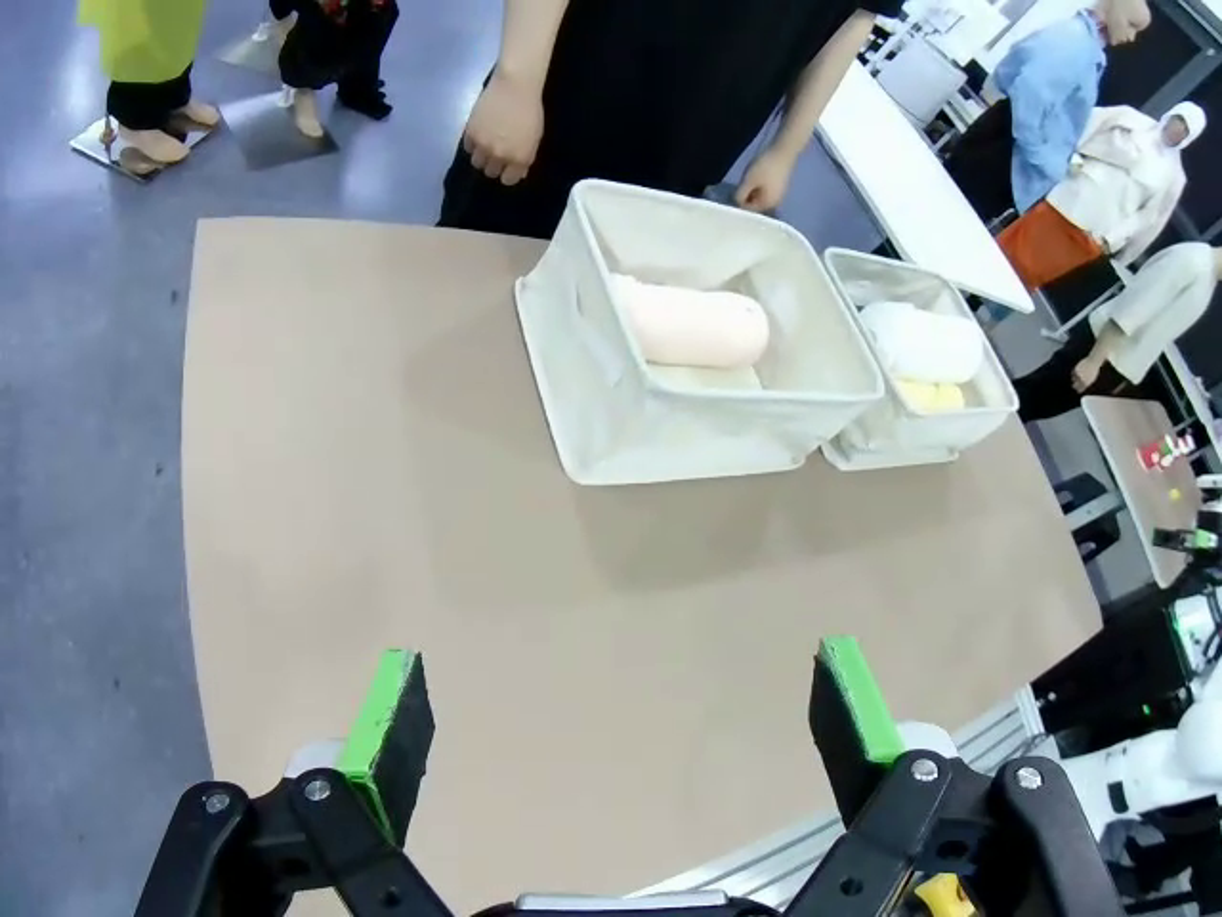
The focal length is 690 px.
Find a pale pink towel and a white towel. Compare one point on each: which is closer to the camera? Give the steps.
Pale pink towel: pixel (692, 327), depth ≈ 62.9 cm
White towel: pixel (923, 339), depth ≈ 73.1 cm
Comparison: 62.9 < 73.1
Closer: pale pink towel
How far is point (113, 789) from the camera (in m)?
0.785
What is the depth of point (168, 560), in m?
0.990
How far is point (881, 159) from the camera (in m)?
1.331
